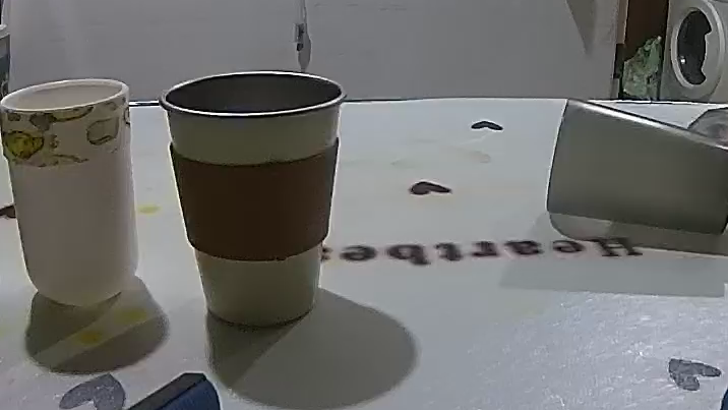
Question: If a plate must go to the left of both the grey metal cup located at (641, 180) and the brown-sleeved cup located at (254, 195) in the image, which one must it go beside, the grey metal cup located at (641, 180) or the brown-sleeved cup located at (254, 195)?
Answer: the brown-sleeved cup

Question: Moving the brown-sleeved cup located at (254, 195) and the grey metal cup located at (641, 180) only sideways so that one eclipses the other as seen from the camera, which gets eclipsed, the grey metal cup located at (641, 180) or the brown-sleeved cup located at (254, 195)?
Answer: the grey metal cup

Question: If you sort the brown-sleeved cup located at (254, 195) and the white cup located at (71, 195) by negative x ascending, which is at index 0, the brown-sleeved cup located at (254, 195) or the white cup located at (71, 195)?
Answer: the brown-sleeved cup

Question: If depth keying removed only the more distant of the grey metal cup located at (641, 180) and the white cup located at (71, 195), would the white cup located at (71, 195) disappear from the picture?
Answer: no

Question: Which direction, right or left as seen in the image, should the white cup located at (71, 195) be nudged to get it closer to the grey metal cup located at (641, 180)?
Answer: right

